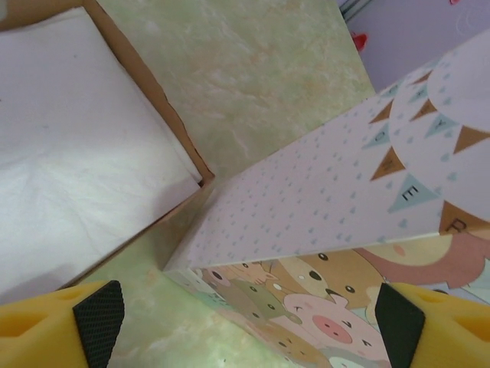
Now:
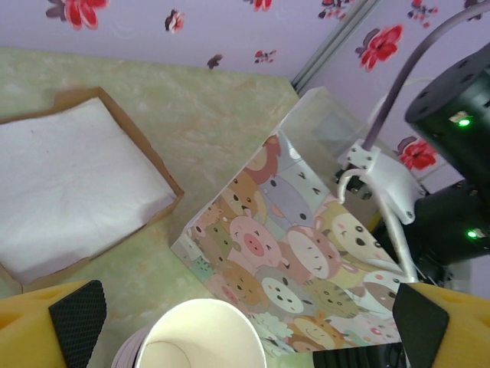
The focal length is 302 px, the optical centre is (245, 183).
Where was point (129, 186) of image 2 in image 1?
[134, 161]
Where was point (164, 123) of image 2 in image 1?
[182, 57]
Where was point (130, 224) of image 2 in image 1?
[135, 221]
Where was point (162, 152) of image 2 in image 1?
[179, 103]
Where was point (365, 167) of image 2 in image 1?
out of view
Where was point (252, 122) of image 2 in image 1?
[294, 62]
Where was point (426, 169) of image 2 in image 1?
out of view
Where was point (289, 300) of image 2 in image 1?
out of view
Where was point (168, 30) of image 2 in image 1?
out of view
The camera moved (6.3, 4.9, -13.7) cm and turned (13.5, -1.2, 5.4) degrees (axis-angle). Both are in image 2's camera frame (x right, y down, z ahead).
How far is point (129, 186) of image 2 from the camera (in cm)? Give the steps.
In image 1: (134, 161)
Lens distortion: small
Corrected for the turn = (134, 161) rotated by (-13.5, 1.2, -5.4) degrees = (141, 243)
Disparity in y = 243 − 186 = 57 px
Pixels from centre = 243 − 183 = 60 px
Depth = (focal length × move down − pixels from centre × move ahead) ÷ disparity = (302 × 4.9 − 60 × (-13.7)) ÷ 57 = (1479.8 − (-822)) ÷ 57 = 2301.8 ÷ 57 = 40.4 cm
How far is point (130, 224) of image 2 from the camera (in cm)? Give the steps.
In image 1: (135, 221)
Lens distortion: small
Corrected for the turn = (135, 221) rotated by (-13.5, 1.2, -5.4) degrees = (143, 307)
Disparity in y = 307 − 224 = 83 px
Pixels from centre = 307 − 183 = 124 px
Depth = (focal length × move down − pixels from centre × move ahead) ÷ disparity = (302 × 4.9 − 124 × (-13.7)) ÷ 83 = (1479.8 − (-1698.8)) ÷ 83 = 3178.6 ÷ 83 = 38.3 cm
